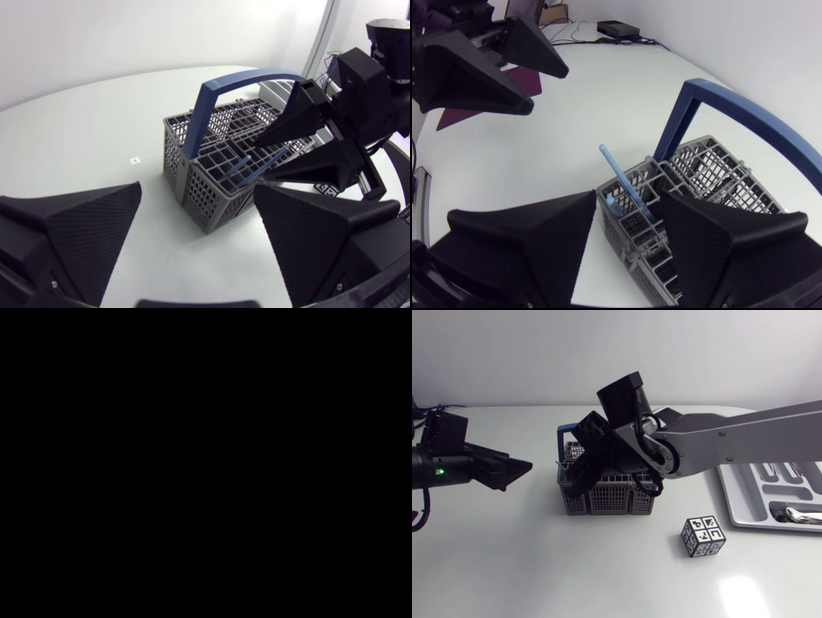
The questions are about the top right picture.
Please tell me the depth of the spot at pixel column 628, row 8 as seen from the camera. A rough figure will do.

about 85 cm

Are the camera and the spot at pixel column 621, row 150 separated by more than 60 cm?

no

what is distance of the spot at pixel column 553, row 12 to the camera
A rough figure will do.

about 152 cm

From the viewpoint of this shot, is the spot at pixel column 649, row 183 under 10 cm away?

no

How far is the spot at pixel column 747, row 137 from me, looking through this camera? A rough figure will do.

about 39 cm

